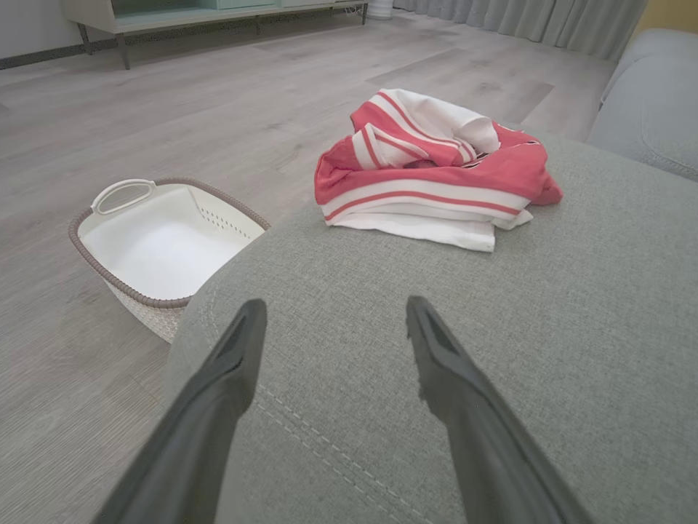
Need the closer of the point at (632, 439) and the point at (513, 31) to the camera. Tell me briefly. Looks like the point at (632, 439).
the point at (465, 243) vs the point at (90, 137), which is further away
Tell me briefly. I think the point at (90, 137).
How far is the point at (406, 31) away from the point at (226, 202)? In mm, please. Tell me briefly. Approximately 2755 millimetres.
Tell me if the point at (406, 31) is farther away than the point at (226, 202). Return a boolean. True
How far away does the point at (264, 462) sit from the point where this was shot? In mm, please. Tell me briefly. The point at (264, 462) sits about 174 millimetres away.
